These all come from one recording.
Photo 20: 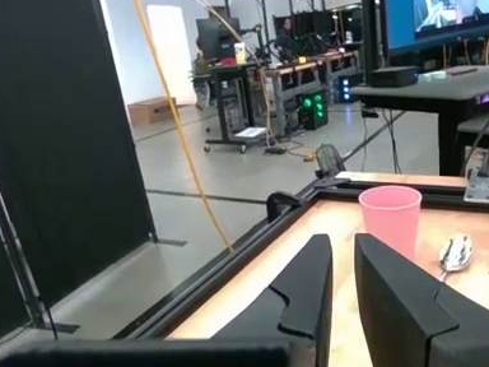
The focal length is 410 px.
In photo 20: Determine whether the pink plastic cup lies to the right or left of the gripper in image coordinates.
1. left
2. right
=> 2
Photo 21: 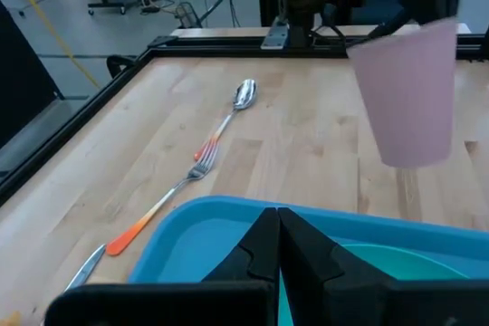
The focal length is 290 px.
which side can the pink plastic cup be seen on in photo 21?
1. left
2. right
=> 2
